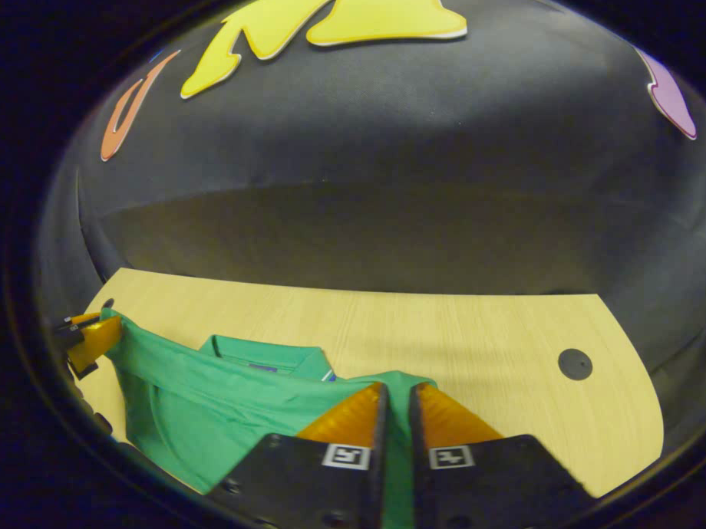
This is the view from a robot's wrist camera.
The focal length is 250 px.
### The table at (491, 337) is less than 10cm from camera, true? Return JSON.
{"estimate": false}

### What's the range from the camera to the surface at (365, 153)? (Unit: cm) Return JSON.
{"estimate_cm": 19.6}

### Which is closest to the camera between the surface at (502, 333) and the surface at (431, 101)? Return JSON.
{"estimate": "surface at (431, 101)"}

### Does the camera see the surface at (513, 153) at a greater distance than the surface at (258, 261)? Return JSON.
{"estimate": false}

